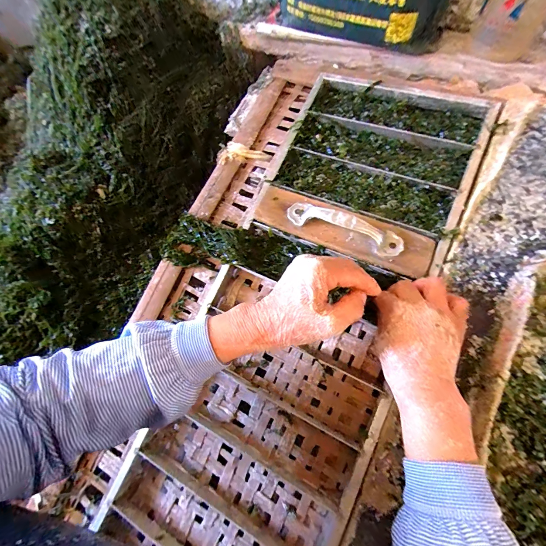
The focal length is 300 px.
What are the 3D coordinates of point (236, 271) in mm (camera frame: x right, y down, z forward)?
(-50, -2, 411)

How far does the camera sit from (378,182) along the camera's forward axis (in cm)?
39.4

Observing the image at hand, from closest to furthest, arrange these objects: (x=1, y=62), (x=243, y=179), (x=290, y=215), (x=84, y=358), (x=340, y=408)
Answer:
(x=84, y=358) < (x=340, y=408) < (x=290, y=215) < (x=243, y=179) < (x=1, y=62)

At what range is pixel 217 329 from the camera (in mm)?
263

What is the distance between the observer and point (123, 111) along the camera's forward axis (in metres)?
0.580

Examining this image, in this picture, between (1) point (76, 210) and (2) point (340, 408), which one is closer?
(2) point (340, 408)

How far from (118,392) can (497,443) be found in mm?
339

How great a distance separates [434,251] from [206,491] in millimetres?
377

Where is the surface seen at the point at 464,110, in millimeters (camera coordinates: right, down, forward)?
(257, -219, 401)

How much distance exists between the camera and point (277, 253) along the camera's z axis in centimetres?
39.5

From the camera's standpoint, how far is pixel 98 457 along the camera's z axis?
38.3 cm

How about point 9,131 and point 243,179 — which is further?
point 9,131

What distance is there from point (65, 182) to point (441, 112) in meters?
0.678

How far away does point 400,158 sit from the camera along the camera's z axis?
40.5 centimetres

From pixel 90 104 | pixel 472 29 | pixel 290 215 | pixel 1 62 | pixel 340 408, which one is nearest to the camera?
pixel 340 408

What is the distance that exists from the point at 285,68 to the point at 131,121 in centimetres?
31.1

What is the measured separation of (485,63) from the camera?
501 mm

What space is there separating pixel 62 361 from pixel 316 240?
28.3 centimetres

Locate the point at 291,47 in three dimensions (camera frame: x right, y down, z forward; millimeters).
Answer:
(38, -447, 593)

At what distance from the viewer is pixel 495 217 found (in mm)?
345

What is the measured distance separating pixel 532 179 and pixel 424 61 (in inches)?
12.52

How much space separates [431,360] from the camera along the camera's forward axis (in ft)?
0.851

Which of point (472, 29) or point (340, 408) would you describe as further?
point (472, 29)
